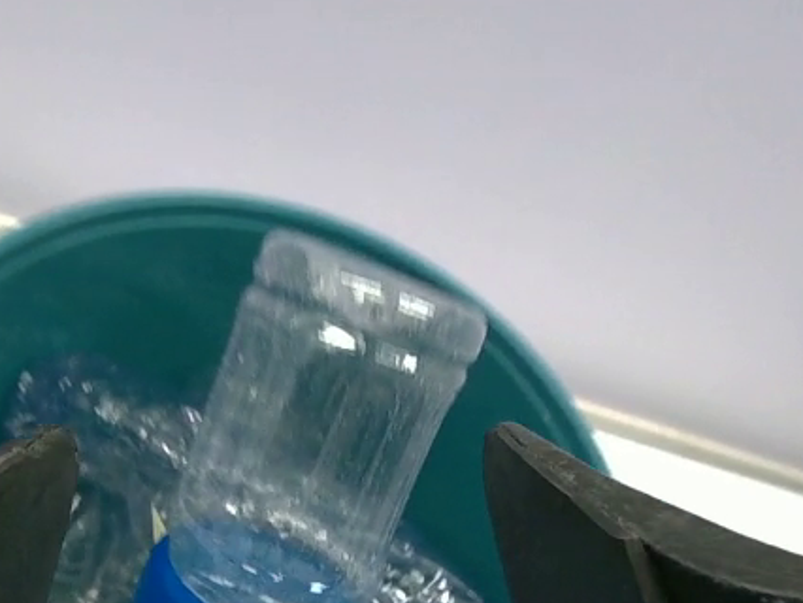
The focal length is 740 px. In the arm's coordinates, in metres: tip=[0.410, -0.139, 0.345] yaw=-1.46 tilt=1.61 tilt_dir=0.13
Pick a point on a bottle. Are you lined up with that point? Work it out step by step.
Bottle: at (347, 357)
Where the gripper would land, going straight down: (213, 560)
Offset right in the image ~ 0.018 m
Offset up in the image ~ 0.032 m
Image right, in the arm's axes = (cos(yaw), sin(yaw)) = (cos(-1.46), sin(-1.46)) = (0.111, -0.994)
Image up, in the arm's axes = (-sin(yaw), cos(yaw)) = (0.994, 0.111)
Move = offset right * image right + offset up * image up = 0.018 * (0.111, -0.994) + 0.032 * (0.994, 0.111) = (0.034, -0.014) m
Target = tip + move = (0.410, -0.139) + (0.034, -0.014) = (0.444, -0.153) m
Length of the move = sqrt(0.034**2 + (-0.014)**2) = 0.037 m
Lined up (within 0.02 m)? 0.037 >= 0.02, so no
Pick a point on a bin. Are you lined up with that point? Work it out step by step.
Bin: at (138, 277)
Where the gripper would land, going straight down: (213, 560)
Offset right in the image ~ -0.034 m
Offset up in the image ~ 0.120 m
Image right, in the arm's axes = (cos(yaw), sin(yaw)) = (cos(-1.46), sin(-1.46)) = (0.111, -0.994)
Image up, in the arm's axes = (-sin(yaw), cos(yaw)) = (0.994, 0.111)
Move = offset right * image right + offset up * image up = -0.034 * (0.111, -0.994) + 0.120 * (0.994, 0.111) = (0.116, 0.047) m
Target = tip + move = (0.410, -0.139) + (0.116, 0.047) = (0.526, -0.092) m
Length of the move = sqrt(0.116**2 + 0.047**2) = 0.125 m
Lined up (within 0.02 m)? 0.125 >= 0.02, so no
